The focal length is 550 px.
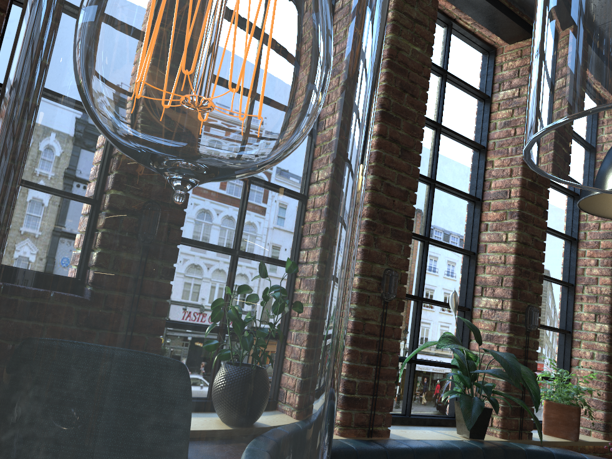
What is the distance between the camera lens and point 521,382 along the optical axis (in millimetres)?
3120

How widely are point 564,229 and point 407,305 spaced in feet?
5.93

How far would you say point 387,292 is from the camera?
8.32 ft

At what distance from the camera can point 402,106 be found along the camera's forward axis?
2709 mm

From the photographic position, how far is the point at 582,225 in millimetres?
4303

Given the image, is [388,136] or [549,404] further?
[549,404]

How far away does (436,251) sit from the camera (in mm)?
3308

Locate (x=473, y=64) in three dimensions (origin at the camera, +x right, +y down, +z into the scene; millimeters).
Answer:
(1063, -1059, 3615)

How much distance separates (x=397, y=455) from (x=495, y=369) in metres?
0.84

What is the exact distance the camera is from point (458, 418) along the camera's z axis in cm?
298

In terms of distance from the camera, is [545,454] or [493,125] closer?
[545,454]

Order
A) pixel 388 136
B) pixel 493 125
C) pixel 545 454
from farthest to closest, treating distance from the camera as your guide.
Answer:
1. pixel 493 125
2. pixel 545 454
3. pixel 388 136

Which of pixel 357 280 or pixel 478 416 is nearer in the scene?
pixel 357 280

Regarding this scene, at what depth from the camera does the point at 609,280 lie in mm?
4086

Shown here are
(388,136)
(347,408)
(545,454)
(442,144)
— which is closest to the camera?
(347,408)

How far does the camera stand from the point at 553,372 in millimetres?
4091

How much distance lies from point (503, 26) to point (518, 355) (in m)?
1.96

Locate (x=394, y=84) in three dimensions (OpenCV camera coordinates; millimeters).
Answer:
(423, -700, 2687)

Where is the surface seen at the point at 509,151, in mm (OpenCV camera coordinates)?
(1233, -476, 3479)

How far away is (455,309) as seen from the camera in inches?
119

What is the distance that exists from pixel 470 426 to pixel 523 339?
0.78 m

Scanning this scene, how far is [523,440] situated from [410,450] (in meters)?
1.12

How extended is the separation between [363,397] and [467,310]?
3.95 feet
